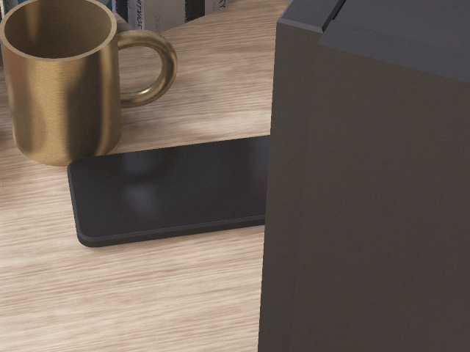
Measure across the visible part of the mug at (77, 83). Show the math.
Actual size ≈ 10.3 cm
Opposite edges: (6, 83), (172, 83)
Size in the image = 172 - 6 = 166 px
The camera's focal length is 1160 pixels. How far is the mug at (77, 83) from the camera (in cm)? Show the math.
Distance = focal length · actual size / size in the image = 1160 · 10.3 / 166 = 72.0 cm
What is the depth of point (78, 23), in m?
0.722
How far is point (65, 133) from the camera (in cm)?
69.7
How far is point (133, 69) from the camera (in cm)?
79.0
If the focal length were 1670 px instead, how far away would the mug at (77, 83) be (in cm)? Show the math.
Distance = focal length · actual size / size in the image = 1670 · 10.3 / 166 = 103.6 cm
